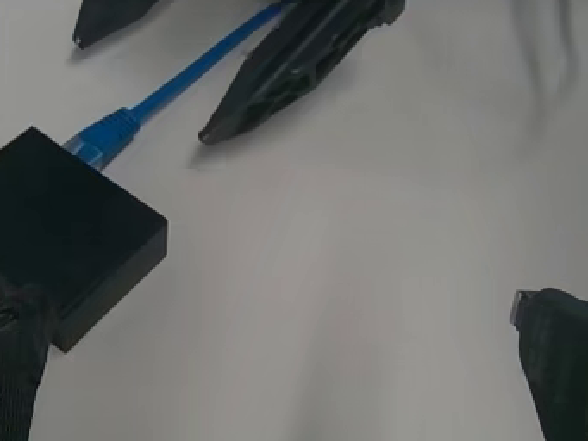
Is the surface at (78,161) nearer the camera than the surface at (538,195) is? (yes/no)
Yes.
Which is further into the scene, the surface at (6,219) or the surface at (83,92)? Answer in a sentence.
Comparing the surface at (83,92) and the surface at (6,219), the more distant object is the surface at (83,92).
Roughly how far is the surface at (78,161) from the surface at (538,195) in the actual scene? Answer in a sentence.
From the surface at (78,161) to the surface at (538,195) it is 0.158 metres.
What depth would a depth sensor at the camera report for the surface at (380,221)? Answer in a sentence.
From the viewpoint of this photo, the surface at (380,221) is 0.226 metres away.
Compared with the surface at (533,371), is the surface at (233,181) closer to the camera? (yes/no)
No.
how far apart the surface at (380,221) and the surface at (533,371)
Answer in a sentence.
Going straight from the surface at (380,221) to the surface at (533,371) covers 0.130 metres.
